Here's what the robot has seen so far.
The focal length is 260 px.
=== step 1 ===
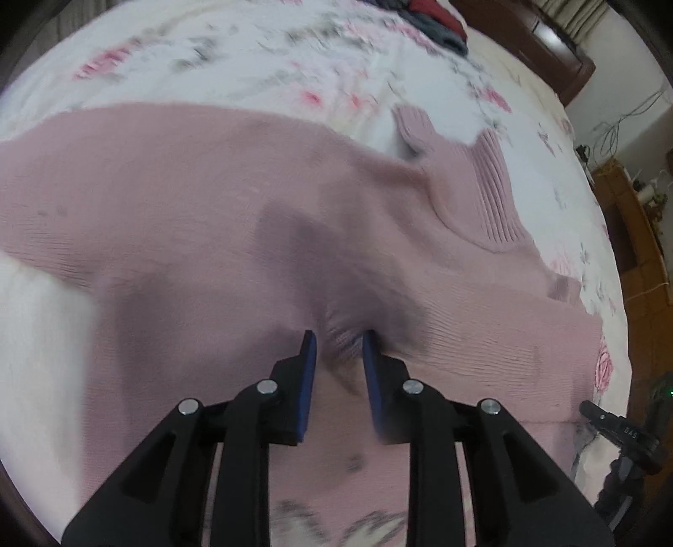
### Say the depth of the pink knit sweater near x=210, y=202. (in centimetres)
Approximately 13.4 cm.

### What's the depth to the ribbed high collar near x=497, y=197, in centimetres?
Close to 23.1 cm.

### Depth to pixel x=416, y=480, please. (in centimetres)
Pixel x=416, y=480 sits about 4.6 cm away.

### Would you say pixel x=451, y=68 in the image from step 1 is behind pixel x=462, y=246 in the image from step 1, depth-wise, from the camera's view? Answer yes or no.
Yes

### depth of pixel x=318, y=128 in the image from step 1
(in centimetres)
Somewhere near 17.6 cm.

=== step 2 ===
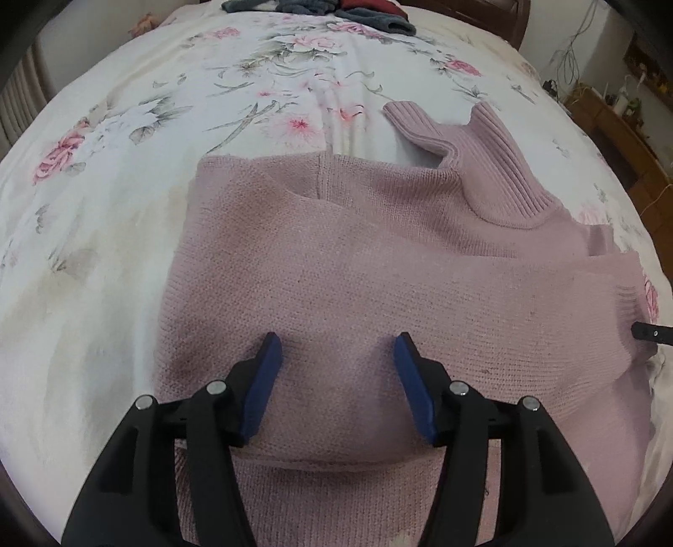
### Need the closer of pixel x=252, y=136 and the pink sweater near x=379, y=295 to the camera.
The pink sweater near x=379, y=295, it seems.

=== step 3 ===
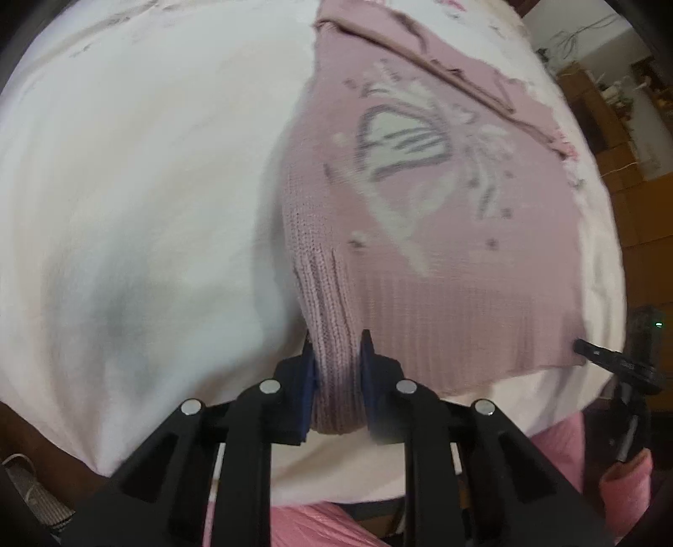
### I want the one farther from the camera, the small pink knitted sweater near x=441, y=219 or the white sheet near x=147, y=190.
The farther one is the small pink knitted sweater.

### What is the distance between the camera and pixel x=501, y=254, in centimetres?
That's 18.9 cm.

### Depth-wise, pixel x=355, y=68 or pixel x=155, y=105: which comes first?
It's pixel x=155, y=105.

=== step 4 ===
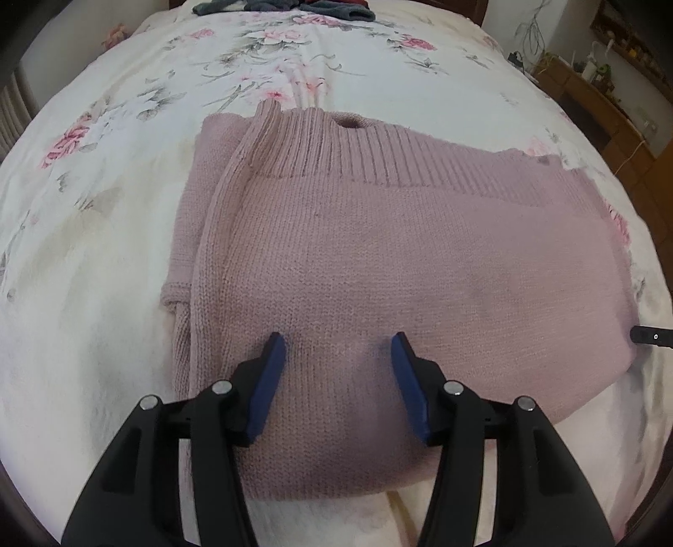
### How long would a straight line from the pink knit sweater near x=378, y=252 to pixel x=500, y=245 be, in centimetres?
They're about 9.3 cm apart.

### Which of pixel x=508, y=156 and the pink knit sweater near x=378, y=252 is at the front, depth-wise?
Closer: the pink knit sweater near x=378, y=252

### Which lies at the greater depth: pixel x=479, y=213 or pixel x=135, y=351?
Pixel x=479, y=213 is the farther one.

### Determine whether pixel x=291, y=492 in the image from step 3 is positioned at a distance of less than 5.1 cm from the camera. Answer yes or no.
No

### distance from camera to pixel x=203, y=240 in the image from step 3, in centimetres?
That's 11.8 cm.

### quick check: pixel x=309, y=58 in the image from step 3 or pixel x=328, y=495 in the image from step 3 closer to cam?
I'd say pixel x=328, y=495 in the image from step 3.

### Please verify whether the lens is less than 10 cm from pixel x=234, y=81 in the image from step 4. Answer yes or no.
No

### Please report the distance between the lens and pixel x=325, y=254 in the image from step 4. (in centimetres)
The camera is 13.6 cm from pixel x=325, y=254 in the image from step 4.

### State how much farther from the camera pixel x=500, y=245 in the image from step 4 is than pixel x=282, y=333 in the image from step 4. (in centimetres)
4.0 cm farther.

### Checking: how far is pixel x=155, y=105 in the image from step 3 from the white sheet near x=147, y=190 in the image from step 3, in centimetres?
I get 7.4 cm.

